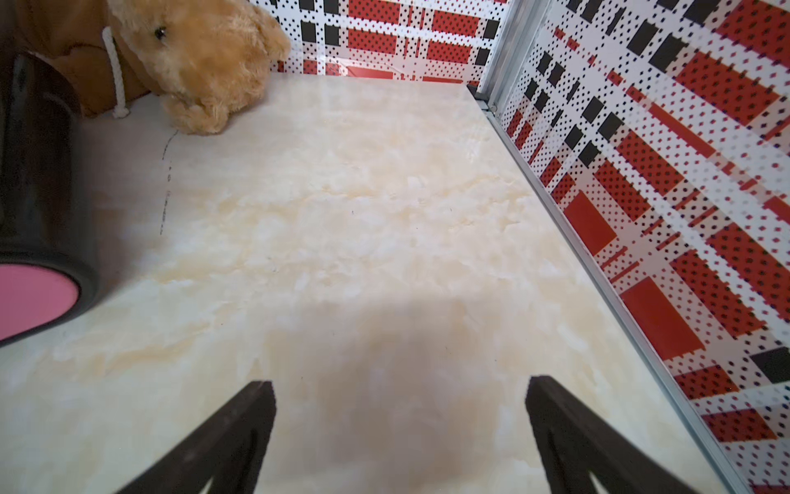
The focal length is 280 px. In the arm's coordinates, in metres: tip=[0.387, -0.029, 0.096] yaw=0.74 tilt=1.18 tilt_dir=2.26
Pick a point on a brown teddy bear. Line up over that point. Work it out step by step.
Brown teddy bear: at (198, 50)
Going straight down, the gripper lands at: (376, 440)
Offset right in the picture ≈ -0.180 m
Offset up in the picture ≈ 0.252 m
Picture right, in the arm's axes = (cos(yaw), sin(yaw)) = (cos(0.74), sin(0.74)) = (0.738, 0.674)
Picture up, in the arm's axes = (-sin(yaw), cos(yaw)) = (-0.674, 0.738)
Move = offset right * picture right + offset up * picture up = -0.180 * (0.738, 0.674) + 0.252 * (-0.674, 0.738) = (-0.303, 0.065) m
Target = tip + move = (0.387, -0.029) + (-0.303, 0.065) = (0.084, 0.036) m
Length of the move = sqrt((-0.303)^2 + 0.065^2) = 0.310 m
Lined up to begin with (within 0.02 m)? 0.310 >= 0.02, so no
